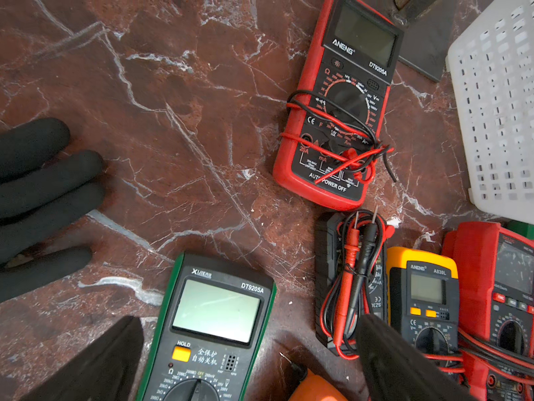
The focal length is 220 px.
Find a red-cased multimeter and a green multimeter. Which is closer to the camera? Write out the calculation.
Red-cased multimeter: pixel (498, 259), depth ≈ 22.1 cm
Green multimeter: pixel (220, 295), depth ≈ 17.7 cm
Comparison: 17.7 < 22.1
Answer: green multimeter
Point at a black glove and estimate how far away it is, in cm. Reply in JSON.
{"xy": [1, 202], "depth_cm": 14.7}
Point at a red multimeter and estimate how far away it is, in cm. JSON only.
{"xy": [331, 149], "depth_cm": 18.1}
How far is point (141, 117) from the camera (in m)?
0.193
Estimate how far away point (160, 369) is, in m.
0.163
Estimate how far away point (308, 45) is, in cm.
23.4
